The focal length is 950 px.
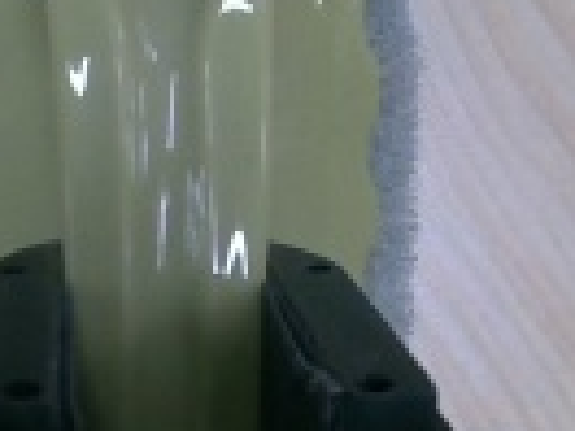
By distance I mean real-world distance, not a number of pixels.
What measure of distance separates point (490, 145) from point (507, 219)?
0.02 m

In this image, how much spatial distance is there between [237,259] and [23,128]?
3.1 centimetres

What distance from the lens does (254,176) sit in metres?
0.10

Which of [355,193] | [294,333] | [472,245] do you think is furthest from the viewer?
[472,245]

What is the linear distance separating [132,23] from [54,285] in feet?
0.09

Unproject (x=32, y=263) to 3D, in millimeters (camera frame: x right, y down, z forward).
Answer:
(-27, 5, 98)

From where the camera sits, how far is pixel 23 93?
106 mm

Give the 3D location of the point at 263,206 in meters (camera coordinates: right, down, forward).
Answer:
(-0.003, -0.001, 0.100)

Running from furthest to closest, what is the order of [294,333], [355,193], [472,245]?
1. [472,245]
2. [355,193]
3. [294,333]

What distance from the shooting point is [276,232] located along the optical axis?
0.404 ft

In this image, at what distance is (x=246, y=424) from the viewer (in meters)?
0.10

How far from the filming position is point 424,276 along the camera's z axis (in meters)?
0.26

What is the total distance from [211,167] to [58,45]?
2.0 cm

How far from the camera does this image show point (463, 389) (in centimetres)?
26.9

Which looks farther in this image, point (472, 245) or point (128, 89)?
point (472, 245)

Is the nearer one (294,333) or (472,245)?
(294,333)

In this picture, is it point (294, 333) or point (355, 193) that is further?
point (355, 193)

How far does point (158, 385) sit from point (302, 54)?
0.173 feet

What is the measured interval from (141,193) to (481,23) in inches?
7.09

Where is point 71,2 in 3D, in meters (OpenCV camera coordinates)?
(-0.021, -0.021, 0.094)

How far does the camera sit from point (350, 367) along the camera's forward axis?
82 mm

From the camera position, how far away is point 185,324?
9.5cm

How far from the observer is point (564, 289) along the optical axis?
272mm
